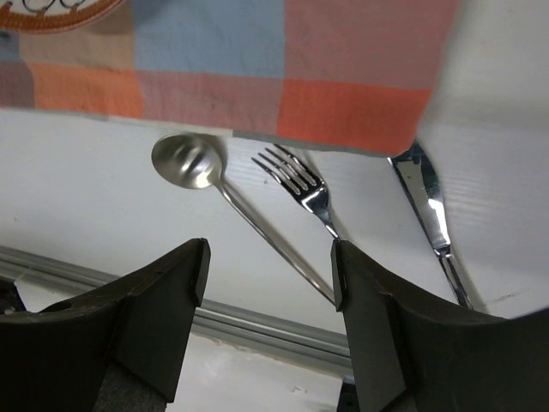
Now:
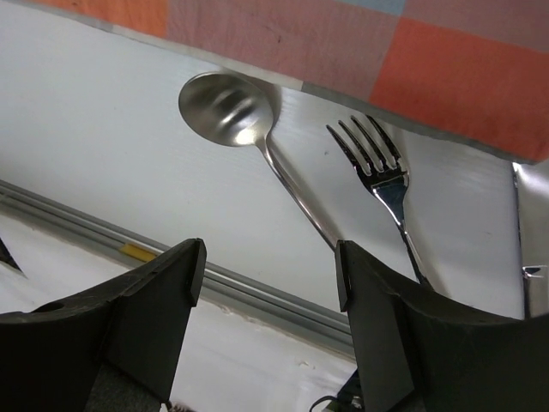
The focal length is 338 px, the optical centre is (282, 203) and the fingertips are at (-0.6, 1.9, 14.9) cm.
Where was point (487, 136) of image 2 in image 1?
[357, 142]
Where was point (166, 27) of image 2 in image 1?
[142, 111]
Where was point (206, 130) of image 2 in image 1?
[173, 177]
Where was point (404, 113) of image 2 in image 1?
[297, 140]
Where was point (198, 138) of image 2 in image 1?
[170, 186]
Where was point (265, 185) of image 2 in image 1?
[228, 218]
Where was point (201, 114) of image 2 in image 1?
[167, 166]
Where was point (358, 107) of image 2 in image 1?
[271, 140]
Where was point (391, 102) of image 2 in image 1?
[290, 132]
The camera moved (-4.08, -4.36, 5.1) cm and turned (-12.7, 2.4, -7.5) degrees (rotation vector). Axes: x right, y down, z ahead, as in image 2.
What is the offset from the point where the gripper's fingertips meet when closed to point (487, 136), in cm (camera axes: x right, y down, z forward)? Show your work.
Match in image 1: (357, 142)
Lens distortion: small
With the camera's turn undone = (357, 142) rotated by (12.7, -2.4, 7.5) degrees = (359, 72)
Shift in x = 359 - 487 = -128 px
Pixels from centre = 359 - 282 = 77 px
Depth = (focal length · move right - pixels from centre · move ahead) / shift = (338 · (-4.08) - 77 · 5.1) / (-128) = (-1379.04 - 392.7) / (-128) = -1771.74 / (-128) = 13.8 cm
Right of the camera = (x - centre x) · depth / focal length = (487 - 282) · 13.8 / 338 = 8.4 cm
Down from the camera = (y - centre y) · depth / focal length = (136 - 203) · 13.8 / 338 = -2.7 cm
Offset = (right, down, depth) - fingertips = (8.4, -2.7, 13.8) - (-0.6, 1.9, 14.9) = (9.0, -4.6, -1.1) cm
Between the fingers? no
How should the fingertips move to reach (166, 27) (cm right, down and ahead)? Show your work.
Match in image 1: (142, 111)
Lens distortion: small
With the camera's turn undone = (142, 111) rotated by (12.7, -2.4, 7.5) degrees = (130, 0)
Shift in x = 130 - 166 = -36 px
Pixels from centre = 130 - 282 = -152 px
Depth = (focal length · move right - pixels from centre · move ahead) / shift = (338 · (-4.08) - (-152) · 5.1) / (-36) = (-1379.04 - (-775.2)) / (-36) = -603.84 / (-36) = 16.8 cm
Right of the camera ≈ -5.8 cm
Down from the camera ≈ -8.9 cm
Offset = (right, down, depth) - fingertips = (-5.8, -8.9, 16.8) - (-0.6, 1.9, 14.9) = (-5.2, -10.8, 1.9) cm
Between the fingers? no
